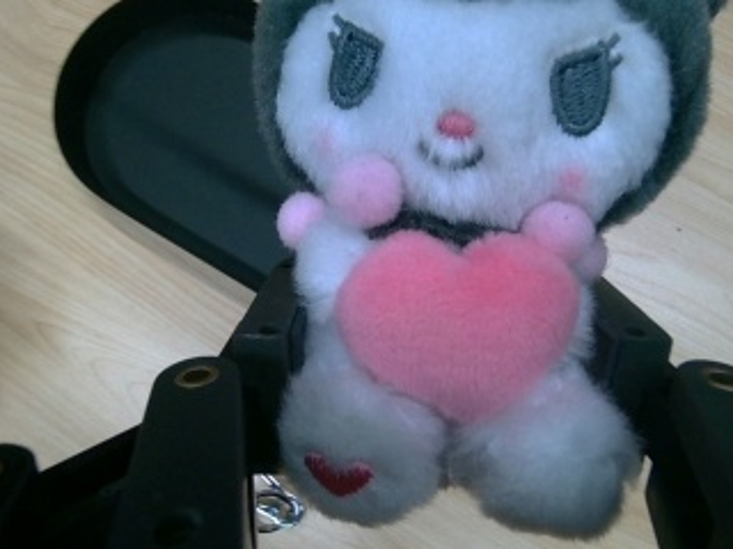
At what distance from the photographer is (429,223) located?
3.13 inches

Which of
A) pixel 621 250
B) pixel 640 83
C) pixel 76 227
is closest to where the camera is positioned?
pixel 640 83

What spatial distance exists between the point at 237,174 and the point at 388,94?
26.7 cm

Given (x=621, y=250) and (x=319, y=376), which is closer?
(x=319, y=376)

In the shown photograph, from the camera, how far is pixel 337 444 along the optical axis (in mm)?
74

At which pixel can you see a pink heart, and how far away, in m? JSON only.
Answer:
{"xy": [459, 309], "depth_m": 0.071}

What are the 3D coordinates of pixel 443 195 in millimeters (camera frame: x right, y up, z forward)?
(12, 12, 76)

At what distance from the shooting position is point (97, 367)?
31.7 centimetres

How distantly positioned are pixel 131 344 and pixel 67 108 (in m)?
0.159

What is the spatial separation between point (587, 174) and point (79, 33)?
1.309 ft

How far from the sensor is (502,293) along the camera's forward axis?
71 mm

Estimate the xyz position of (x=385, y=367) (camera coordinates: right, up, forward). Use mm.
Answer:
(3, -14, 74)

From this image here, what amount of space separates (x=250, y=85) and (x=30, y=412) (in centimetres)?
25.0

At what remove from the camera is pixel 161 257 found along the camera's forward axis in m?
0.323

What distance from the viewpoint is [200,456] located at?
0.057 metres

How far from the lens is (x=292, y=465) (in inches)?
3.09

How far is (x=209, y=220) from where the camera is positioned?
32.1 centimetres

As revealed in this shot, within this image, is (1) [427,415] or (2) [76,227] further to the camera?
(2) [76,227]
